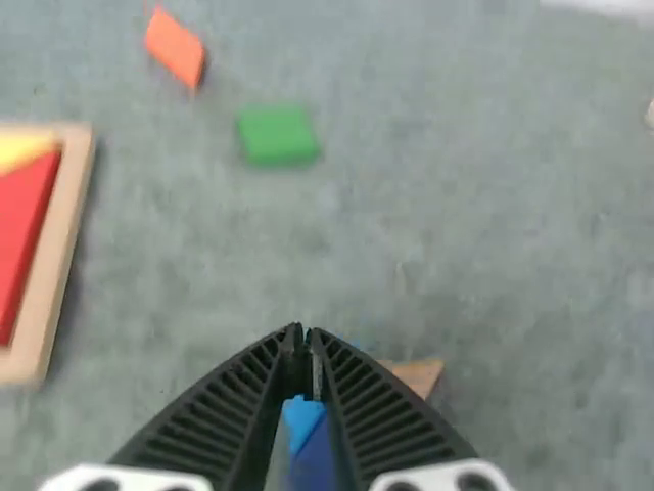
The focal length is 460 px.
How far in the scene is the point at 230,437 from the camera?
0.085 metres

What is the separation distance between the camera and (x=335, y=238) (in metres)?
0.216

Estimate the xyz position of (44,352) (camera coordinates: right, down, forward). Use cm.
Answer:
(-10.4, 3.8, 16.4)

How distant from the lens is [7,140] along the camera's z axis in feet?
0.666

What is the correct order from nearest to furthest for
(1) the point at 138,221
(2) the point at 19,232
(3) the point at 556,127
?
1. (2) the point at 19,232
2. (1) the point at 138,221
3. (3) the point at 556,127

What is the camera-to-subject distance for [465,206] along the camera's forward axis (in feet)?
0.793

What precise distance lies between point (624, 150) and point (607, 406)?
0.548ft

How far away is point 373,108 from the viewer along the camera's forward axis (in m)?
0.268

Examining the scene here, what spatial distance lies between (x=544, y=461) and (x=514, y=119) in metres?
0.194

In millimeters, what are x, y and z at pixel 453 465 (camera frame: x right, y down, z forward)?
(19, 36, 75)

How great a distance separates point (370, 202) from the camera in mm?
232

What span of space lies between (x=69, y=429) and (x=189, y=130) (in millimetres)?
146

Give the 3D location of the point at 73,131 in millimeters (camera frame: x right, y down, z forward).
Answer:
(-121, -53, 213)

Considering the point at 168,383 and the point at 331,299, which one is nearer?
the point at 168,383

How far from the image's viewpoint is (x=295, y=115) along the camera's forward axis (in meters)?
0.251

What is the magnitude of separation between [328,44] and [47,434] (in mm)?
252

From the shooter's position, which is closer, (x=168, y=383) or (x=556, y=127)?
(x=168, y=383)

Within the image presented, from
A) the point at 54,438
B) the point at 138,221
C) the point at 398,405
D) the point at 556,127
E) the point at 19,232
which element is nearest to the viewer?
the point at 398,405

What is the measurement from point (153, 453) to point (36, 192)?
0.515 ft

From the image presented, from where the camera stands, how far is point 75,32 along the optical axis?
0.857ft

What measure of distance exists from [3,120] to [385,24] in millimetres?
232

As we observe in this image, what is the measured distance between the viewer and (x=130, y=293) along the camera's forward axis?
18.9 cm

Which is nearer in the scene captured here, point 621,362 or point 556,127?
point 621,362
